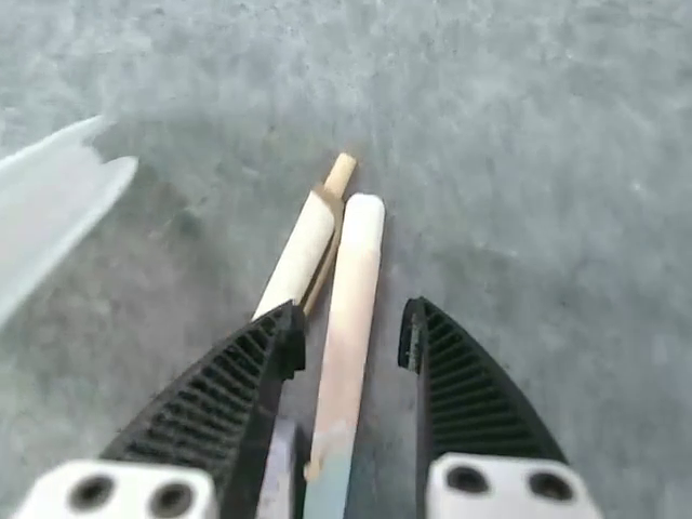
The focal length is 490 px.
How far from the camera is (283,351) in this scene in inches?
4.72

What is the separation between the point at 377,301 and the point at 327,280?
0.016 meters

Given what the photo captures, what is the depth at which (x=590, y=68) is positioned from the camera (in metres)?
0.127

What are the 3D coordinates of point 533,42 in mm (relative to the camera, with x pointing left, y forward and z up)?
(-50, 128, 55)

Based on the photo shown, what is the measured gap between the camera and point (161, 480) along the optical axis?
7.6 centimetres

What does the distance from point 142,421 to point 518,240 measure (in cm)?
10.0

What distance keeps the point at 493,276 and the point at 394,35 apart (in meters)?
0.071

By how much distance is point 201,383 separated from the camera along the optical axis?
0.102m

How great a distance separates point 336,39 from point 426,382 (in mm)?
95

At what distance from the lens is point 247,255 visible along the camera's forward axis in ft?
0.474

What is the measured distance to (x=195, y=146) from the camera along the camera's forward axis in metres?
0.144

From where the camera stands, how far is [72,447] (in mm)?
148

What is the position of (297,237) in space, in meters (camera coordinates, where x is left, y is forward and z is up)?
(0.012, 0.139, 0.005)

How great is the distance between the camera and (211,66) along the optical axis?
142 mm

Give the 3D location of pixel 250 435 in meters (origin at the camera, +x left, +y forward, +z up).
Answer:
(0.017, 0.093, -0.034)

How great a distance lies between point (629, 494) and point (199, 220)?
0.470 feet

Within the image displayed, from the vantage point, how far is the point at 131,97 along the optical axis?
0.475ft

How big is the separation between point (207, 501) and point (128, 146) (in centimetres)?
10.4
